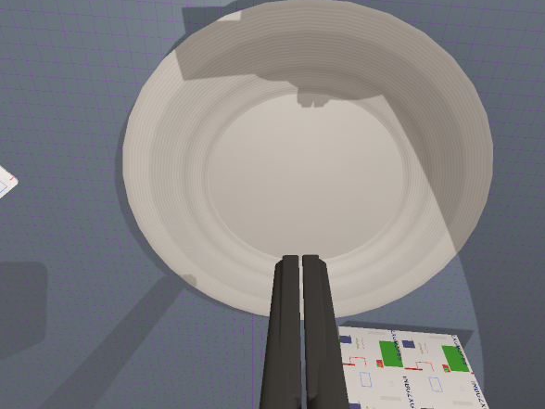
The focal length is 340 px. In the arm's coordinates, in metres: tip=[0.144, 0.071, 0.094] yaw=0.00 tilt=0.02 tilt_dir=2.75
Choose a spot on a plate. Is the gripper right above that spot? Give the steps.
Plate: pixel (308, 154)
Spot straight below the gripper: (300, 137)
Error right in the picture ~ 0.005 m
Error up in the picture ~ -0.010 m
Picture right, in the arm's axes = (cos(yaw), sin(yaw)) = (cos(0.00), sin(0.00)) = (1.000, 0.000)
Picture up, in the arm's axes = (-sin(yaw), cos(yaw)) = (0.000, 1.000)
Move = error right * picture right + error up * picture up = 0.005 * (1.000, 0.000) + (-0.010) * (0.000, 1.000) = (0.005, -0.010) m
Goal = tip + move = (0.144, 0.071) + (0.005, -0.010) = (0.149, 0.061) m
Distance to move = sqrt(0.005**2 + (-0.010)**2) = 0.011 m
Lined up (within 0.02 m)? 0.011 < 0.02, so yes
